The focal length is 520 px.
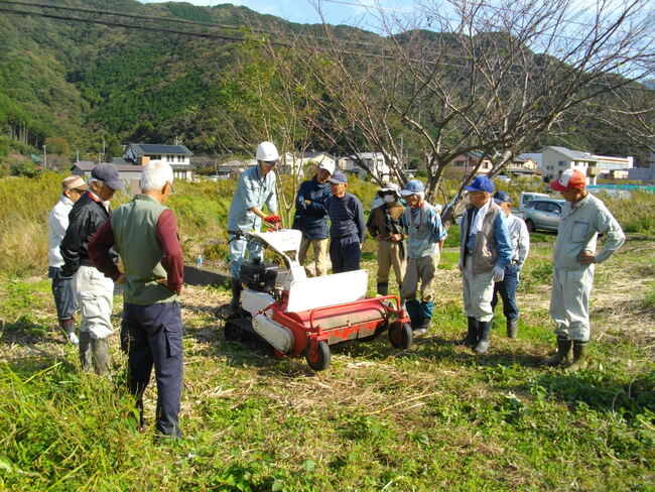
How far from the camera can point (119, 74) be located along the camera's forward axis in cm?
6388

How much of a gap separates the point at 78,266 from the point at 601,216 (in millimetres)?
4370

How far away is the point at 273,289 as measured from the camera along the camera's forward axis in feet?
16.8

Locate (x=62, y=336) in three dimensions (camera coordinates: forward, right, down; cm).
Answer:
(559, -286, 98)

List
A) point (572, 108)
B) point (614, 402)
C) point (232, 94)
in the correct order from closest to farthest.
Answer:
1. point (614, 402)
2. point (572, 108)
3. point (232, 94)

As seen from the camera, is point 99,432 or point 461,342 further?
point 461,342

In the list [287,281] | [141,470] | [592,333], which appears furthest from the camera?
[592,333]

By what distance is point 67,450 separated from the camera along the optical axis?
9.05ft

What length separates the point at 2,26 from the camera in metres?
70.1

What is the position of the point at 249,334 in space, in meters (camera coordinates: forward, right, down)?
(5.37, -0.81, 0.92)

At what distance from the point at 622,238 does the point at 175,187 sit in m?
19.4

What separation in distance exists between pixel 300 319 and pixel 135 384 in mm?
1582

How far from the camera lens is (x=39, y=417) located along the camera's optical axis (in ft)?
9.50

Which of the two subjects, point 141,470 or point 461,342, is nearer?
point 141,470

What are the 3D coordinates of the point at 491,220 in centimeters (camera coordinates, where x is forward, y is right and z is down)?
(516, 163, -26)

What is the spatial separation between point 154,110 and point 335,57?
44.9 meters

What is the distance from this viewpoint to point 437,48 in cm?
807

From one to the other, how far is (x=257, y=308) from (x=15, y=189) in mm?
11534

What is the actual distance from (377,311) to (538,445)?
77.0 inches

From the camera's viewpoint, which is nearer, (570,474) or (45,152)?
(570,474)

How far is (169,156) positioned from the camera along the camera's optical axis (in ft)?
182

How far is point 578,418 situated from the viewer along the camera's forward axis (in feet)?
12.3

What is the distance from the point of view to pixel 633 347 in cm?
547
